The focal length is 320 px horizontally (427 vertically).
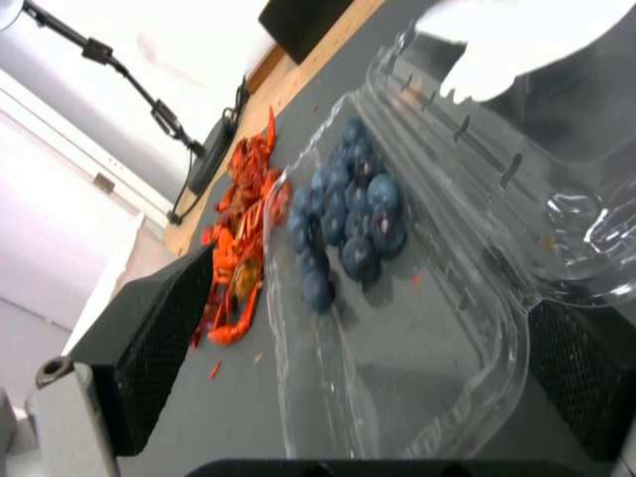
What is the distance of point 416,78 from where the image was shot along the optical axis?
232 millimetres

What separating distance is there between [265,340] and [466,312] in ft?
0.510

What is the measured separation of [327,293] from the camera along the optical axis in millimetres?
200

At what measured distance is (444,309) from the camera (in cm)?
14.7

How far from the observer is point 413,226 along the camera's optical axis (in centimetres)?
17.9

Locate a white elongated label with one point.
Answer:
(504,46)

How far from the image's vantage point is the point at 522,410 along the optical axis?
0.365 ft

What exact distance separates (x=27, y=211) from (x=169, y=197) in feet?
1.094

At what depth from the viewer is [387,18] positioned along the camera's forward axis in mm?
325

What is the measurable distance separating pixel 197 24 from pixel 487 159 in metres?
0.702

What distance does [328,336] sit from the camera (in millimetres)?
197

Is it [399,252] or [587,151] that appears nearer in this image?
[587,151]

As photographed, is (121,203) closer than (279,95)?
No

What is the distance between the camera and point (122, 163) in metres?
0.881

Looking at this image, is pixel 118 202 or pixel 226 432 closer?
pixel 226 432

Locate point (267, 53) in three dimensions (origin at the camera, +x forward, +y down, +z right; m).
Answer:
(0.654, -0.287, -0.103)

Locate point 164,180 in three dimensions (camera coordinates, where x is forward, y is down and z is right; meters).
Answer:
(1.020, -0.144, -0.492)

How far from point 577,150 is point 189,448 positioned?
11.82 inches
